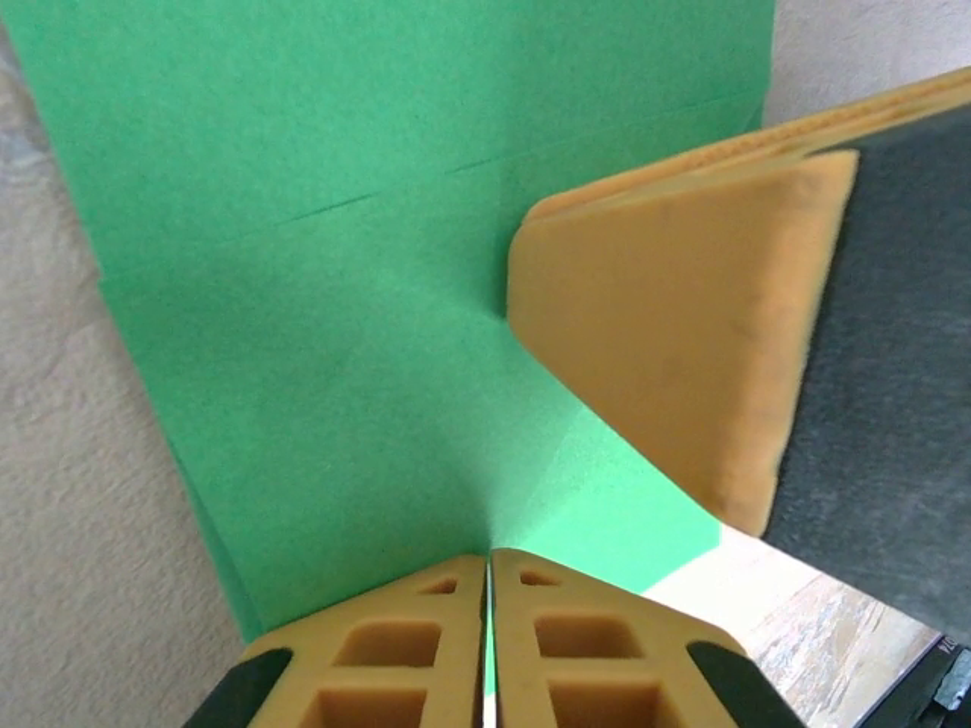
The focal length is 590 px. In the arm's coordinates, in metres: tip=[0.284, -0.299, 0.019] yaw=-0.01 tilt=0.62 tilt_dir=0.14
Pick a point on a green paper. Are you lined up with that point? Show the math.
Green paper: at (366, 431)
Going straight down, the gripper lands at: (475, 567)
Offset right in the image ~ -0.016 m
Offset up in the image ~ 0.031 m
Image right, in the arm's axes = (cos(yaw), sin(yaw)) = (cos(-0.01), sin(-0.01)) = (1.000, -0.010)
Image up, in the arm's axes = (-sin(yaw), cos(yaw)) = (0.010, 1.000)
Move = offset right * image right + offset up * image up = -0.016 * (1.000, -0.010) + 0.031 * (0.010, 1.000) = (-0.016, 0.031) m
Target = tip + move = (0.284, -0.299) + (-0.016, 0.031) = (0.268, -0.268) m
Distance to move = sqrt((-0.016)**2 + 0.031**2) = 0.035 m
Lined up (within 0.02 m)? 0.035 >= 0.02, so no
